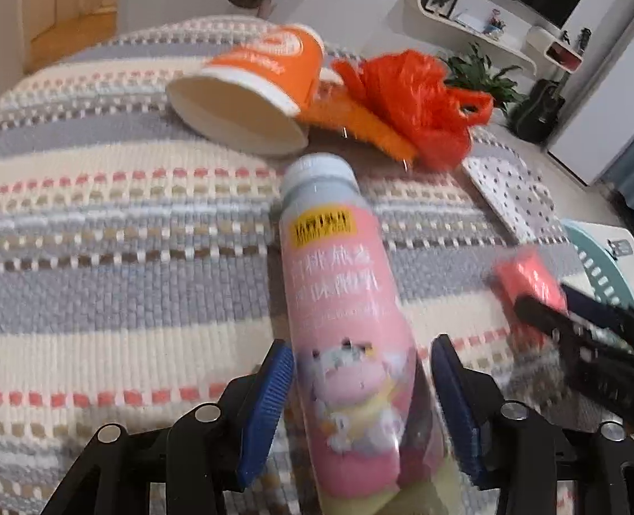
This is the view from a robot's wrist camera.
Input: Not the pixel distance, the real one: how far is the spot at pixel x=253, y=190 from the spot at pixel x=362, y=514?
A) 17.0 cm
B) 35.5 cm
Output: A
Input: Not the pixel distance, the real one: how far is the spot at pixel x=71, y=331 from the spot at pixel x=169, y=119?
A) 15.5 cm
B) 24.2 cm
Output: A
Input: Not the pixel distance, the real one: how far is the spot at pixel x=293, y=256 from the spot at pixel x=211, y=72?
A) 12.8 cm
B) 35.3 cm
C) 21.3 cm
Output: A
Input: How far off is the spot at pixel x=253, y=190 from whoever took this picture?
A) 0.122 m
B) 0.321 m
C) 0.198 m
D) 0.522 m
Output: C
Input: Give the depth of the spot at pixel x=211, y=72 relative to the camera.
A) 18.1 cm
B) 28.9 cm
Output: A
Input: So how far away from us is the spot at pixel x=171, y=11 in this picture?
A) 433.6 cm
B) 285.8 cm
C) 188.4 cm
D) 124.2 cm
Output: D
